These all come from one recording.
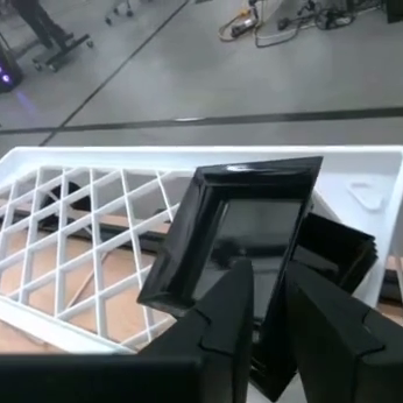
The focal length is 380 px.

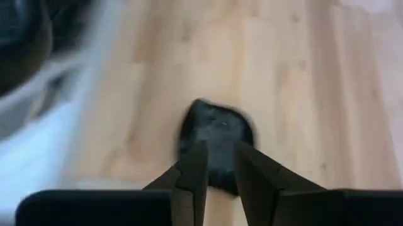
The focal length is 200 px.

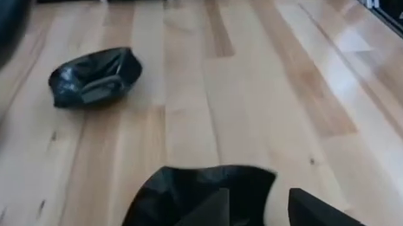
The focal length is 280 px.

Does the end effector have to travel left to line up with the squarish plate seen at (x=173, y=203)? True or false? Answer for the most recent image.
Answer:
True.
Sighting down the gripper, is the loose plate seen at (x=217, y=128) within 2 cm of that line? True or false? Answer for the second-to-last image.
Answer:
False.
